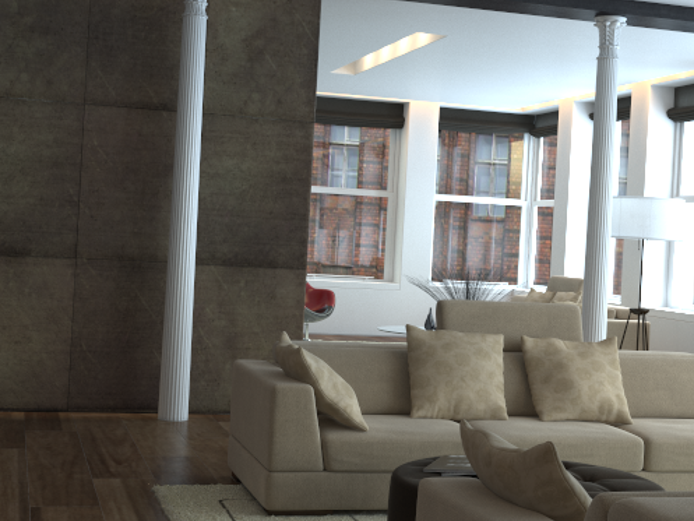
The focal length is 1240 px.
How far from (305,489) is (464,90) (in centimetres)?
943

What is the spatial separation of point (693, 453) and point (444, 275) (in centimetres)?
1046

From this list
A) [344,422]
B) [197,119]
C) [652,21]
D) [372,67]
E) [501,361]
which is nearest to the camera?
[344,422]

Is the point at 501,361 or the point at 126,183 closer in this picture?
the point at 501,361

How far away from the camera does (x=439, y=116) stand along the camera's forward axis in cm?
1610

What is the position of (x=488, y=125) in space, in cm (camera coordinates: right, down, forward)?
(185, -178, 1620)

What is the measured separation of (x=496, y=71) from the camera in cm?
1254

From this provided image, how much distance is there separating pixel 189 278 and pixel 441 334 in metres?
2.39

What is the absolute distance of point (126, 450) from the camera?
684 cm

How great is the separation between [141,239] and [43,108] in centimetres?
105

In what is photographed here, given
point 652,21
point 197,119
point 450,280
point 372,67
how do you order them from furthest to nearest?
point 450,280 > point 372,67 > point 652,21 > point 197,119

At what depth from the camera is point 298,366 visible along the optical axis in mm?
5398

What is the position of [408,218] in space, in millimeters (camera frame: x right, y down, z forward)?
(785, -535, 15768)

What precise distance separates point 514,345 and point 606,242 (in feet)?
8.66

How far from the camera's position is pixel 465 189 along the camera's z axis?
1635 centimetres

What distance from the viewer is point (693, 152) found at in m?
12.7

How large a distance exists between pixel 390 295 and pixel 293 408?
10.4 m

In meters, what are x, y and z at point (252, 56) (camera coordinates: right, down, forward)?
(-0.64, -1.37, 8.33)

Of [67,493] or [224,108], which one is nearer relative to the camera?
[67,493]

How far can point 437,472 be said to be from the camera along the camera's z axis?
15.5 ft

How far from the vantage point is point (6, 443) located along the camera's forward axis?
6.87 metres

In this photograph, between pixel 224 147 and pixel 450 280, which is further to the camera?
pixel 450 280

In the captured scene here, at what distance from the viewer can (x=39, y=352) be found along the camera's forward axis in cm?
804
